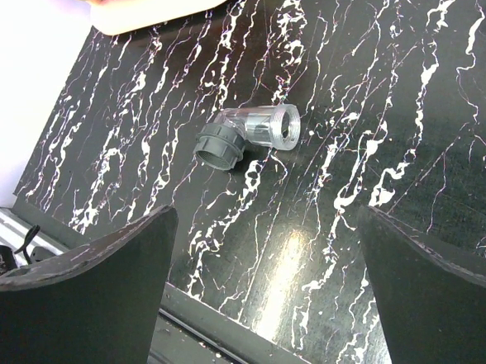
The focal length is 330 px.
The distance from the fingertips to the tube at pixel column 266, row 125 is 25.6 cm.
